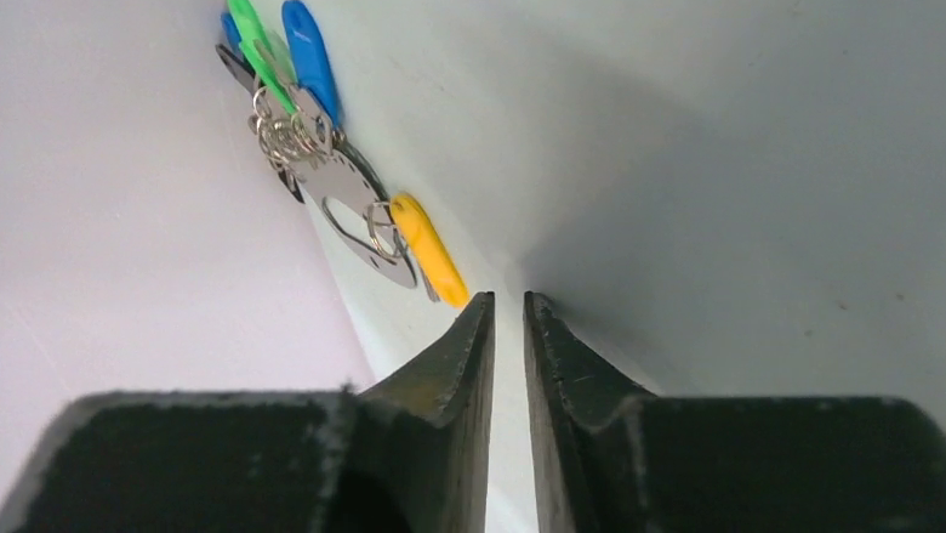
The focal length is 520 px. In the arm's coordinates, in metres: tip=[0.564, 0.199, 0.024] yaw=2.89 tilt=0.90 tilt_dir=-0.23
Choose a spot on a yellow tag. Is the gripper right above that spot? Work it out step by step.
Yellow tag: pixel (432, 250)
Spot straight below the gripper: (526, 293)
Error right in the image ≈ -0.044 m
Error up in the image ≈ -0.019 m (measured in the arm's xy plane; from this camera angle, the point appears above the landing spot)
Image right, in the arm's axes = (cos(yaw), sin(yaw)) = (cos(2.89), sin(2.89)) = (-0.969, 0.249)
Image up, in the arm's axes = (-sin(yaw), cos(yaw)) = (-0.249, -0.969)
Move = error right · image right + error up · image up = -0.044 · (-0.969, 0.249) + (-0.019) · (-0.249, -0.969) = (0.047, 0.007) m
Target = tip + move = (0.564, 0.199) + (0.047, 0.007) = (0.611, 0.206) m
Distance to move = √(0.047² + 0.007²) = 0.048 m
Lined up (within 0.02 m)? 0.048 ≥ 0.02, so no
